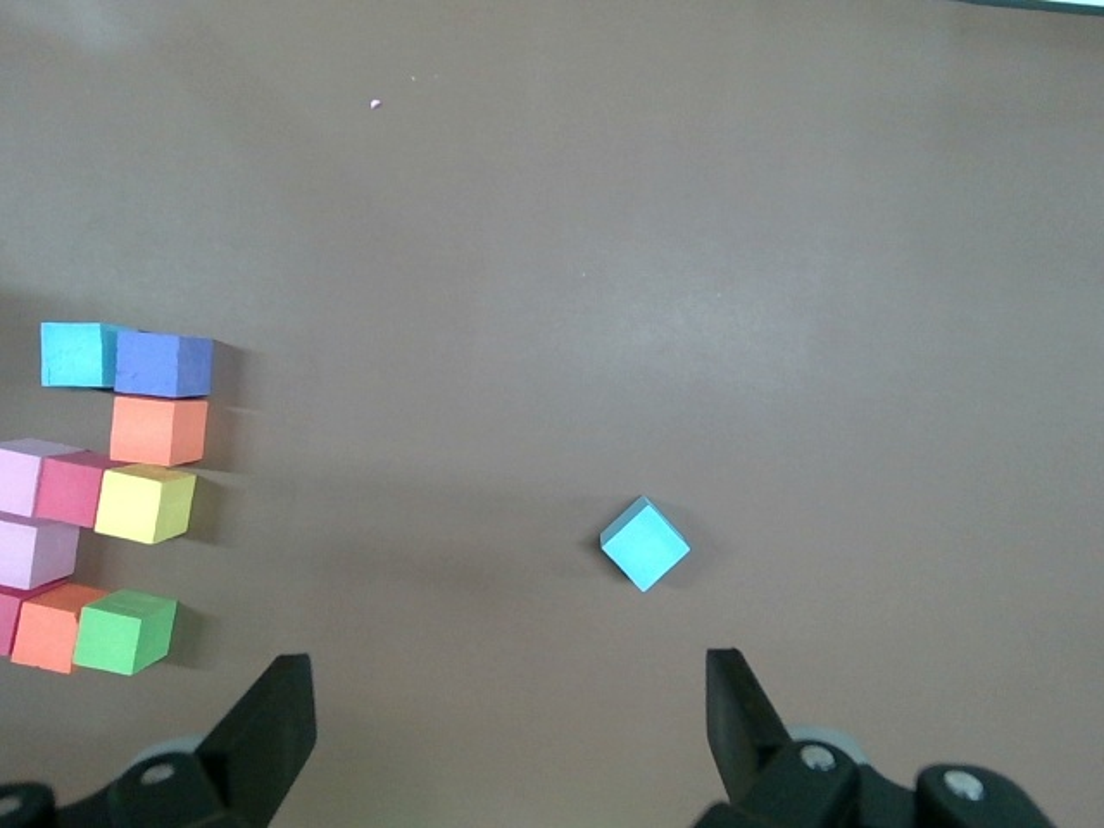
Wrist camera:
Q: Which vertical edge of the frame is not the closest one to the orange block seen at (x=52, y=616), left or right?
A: right
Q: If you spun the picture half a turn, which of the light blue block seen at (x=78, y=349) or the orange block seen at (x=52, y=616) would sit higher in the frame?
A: the orange block
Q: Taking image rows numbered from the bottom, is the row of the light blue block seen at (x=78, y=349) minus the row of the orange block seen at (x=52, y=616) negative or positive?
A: positive
